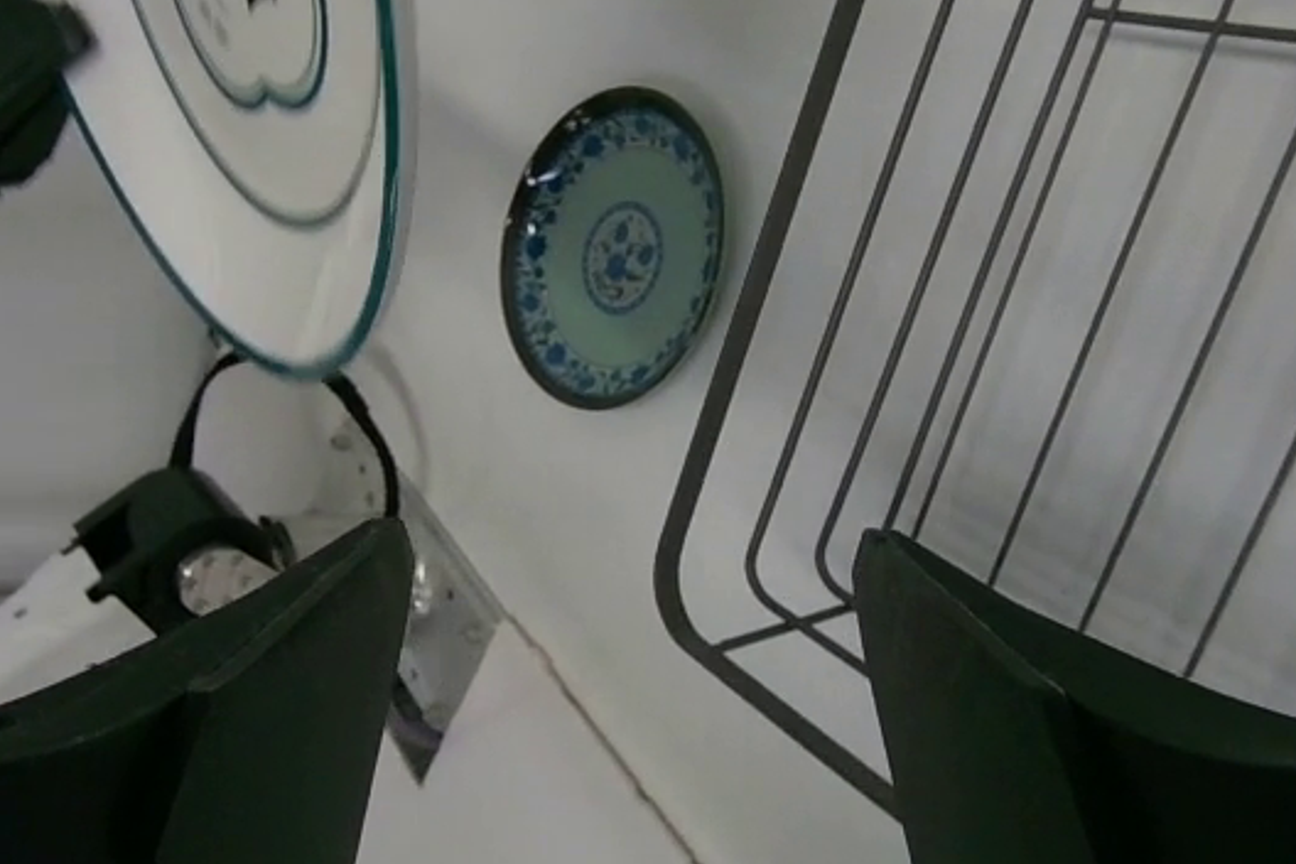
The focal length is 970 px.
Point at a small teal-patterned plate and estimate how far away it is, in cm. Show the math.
Pixel: (612, 254)
Edges: (612, 92), (612, 406)
Apparent size = 406 - 92 = 314 px
Physical size ~ 15.0 cm
Distance = focal length * physical size / apparent size = 970 * 15.0 / 314 = 46.3 cm
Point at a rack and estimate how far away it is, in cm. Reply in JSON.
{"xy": [1098, 273], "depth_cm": 31.1}
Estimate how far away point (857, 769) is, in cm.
24.2
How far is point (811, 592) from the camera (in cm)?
38.1
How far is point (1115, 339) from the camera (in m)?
0.305
